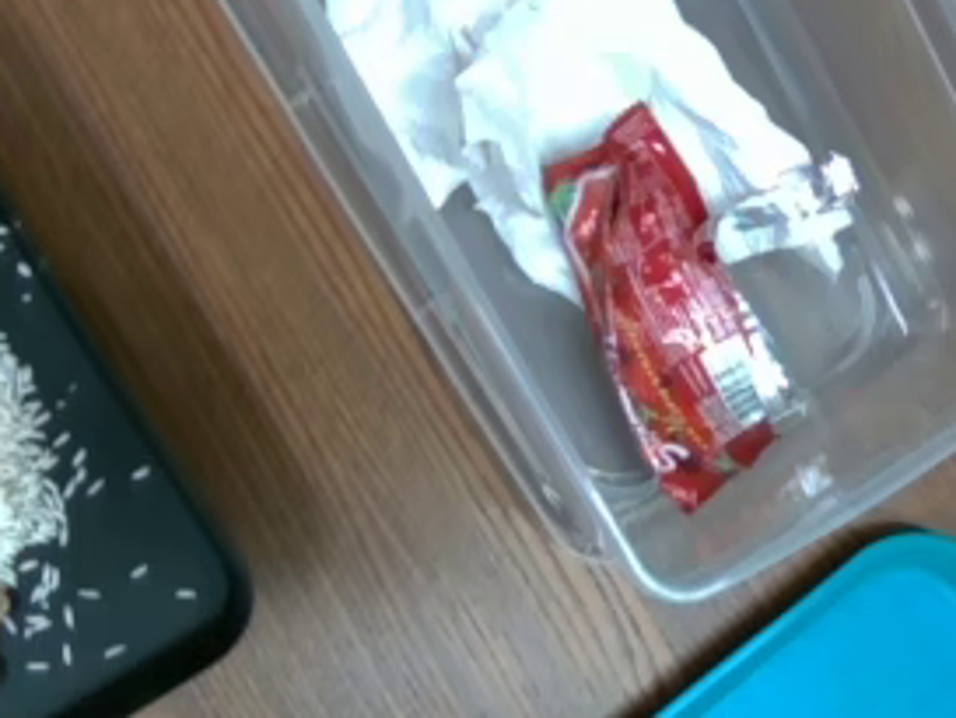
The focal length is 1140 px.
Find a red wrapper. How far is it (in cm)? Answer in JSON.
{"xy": [698, 376], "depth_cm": 39.7}
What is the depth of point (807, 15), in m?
0.439
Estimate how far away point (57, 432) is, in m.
0.376
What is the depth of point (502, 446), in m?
0.423
